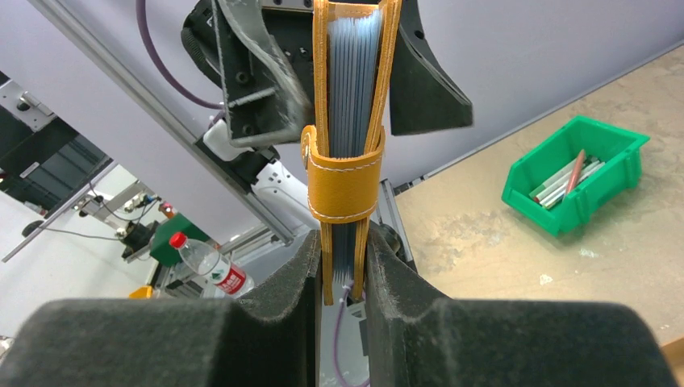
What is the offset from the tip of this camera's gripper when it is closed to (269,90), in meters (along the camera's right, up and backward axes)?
(-0.040, 0.073, -0.037)

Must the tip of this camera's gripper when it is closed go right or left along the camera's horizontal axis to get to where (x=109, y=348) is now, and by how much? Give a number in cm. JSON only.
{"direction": "left", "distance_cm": 2.0}

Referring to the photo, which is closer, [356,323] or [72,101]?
[356,323]

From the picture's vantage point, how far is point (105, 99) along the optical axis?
2.618ft

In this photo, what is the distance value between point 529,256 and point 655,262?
15.1 cm

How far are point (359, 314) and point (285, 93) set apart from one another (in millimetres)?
545

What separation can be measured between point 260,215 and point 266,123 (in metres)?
0.696

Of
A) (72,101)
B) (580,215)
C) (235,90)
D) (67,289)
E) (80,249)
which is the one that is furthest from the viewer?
(80,249)

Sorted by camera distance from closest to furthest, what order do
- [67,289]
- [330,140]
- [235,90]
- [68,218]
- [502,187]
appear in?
[330,140]
[235,90]
[502,187]
[68,218]
[67,289]

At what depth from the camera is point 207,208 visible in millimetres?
1040

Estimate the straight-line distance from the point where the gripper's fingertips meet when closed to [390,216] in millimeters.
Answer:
639

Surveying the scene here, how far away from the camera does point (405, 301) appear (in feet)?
0.243

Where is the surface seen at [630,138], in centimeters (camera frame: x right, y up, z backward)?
(40.7, 8.8, -50.0)

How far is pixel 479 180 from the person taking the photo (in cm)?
71.3

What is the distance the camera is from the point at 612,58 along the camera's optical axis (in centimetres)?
72.2

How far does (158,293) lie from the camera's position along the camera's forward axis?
9.114 ft

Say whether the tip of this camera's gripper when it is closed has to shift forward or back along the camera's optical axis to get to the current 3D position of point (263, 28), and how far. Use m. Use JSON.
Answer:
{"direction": "forward", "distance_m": 0.031}

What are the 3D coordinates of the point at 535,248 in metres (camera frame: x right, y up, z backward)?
(0.296, -0.078, -0.551)

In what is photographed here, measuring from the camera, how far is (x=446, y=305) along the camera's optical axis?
0.111 ft

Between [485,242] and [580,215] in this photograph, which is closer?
[580,215]

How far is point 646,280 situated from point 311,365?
1.772 feet

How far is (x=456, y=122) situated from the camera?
182mm

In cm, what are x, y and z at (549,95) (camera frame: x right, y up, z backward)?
(44.1, 22.8, -76.2)

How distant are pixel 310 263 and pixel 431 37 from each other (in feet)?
2.228

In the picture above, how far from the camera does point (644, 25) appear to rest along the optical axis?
27.07 inches

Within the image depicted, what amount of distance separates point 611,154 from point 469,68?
1.020 ft

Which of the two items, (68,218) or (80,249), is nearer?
(68,218)
